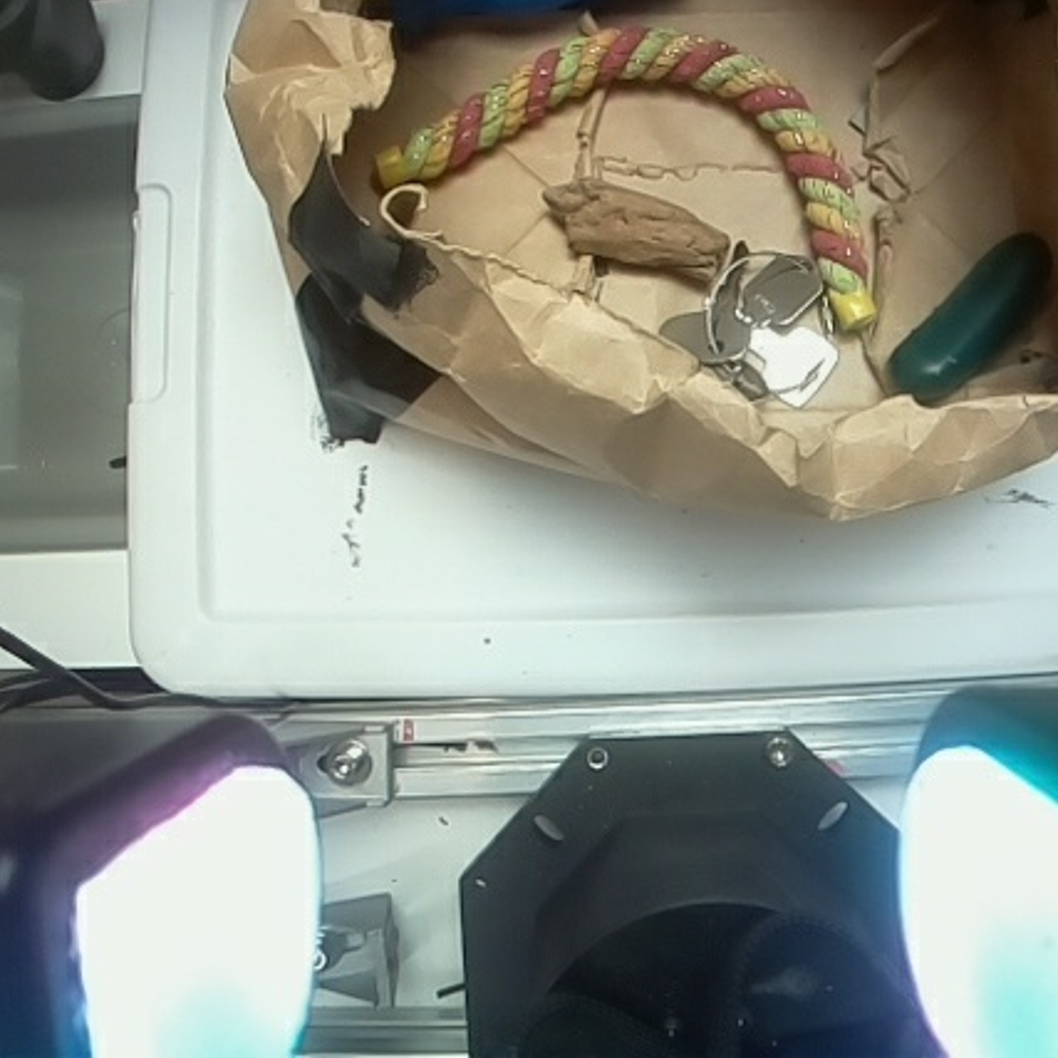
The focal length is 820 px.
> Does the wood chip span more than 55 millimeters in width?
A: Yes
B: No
B
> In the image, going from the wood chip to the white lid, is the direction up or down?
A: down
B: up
A
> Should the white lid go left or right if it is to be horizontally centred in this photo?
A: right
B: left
B
